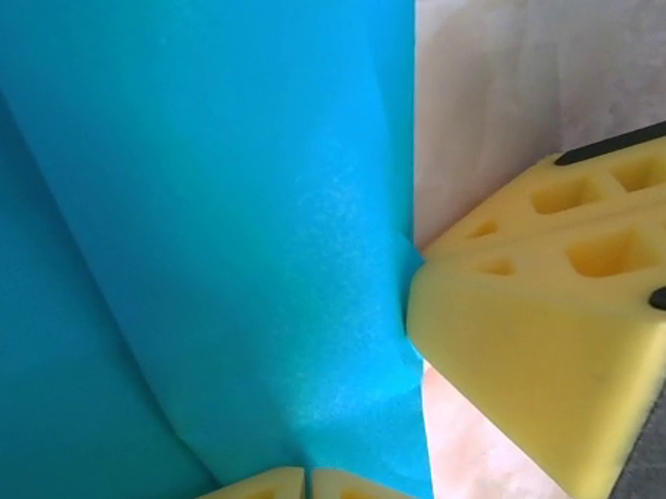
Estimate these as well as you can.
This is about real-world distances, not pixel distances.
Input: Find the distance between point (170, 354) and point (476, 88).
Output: Around 6.5 centimeters
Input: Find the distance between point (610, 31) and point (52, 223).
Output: Around 11.5 centimeters
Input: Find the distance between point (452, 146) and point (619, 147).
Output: Around 2.8 centimeters
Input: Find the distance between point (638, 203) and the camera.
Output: Around 8.4 centimeters
